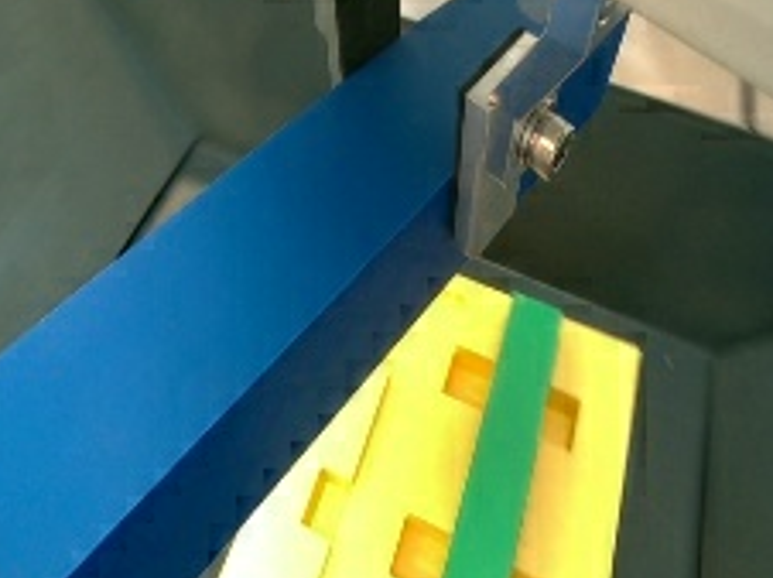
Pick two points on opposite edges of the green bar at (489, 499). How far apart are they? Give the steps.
Physical size ≈ 3.9 cm
Opposite edges: (462, 494), (526, 507)
Size in pixels = √((526 - 462)² + (507 - 494)²) = 65 px
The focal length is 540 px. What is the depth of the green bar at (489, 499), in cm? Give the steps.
Depth = focal length · physical size / size in pixels = 540 · 3.9 / 65 = 32.4 cm
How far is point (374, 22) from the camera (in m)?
0.152
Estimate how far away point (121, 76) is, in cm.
53.6
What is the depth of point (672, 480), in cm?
40.9
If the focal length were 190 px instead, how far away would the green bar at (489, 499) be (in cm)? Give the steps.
Depth = focal length · physical size / size in pixels = 190 · 3.9 / 65 = 11.4 cm
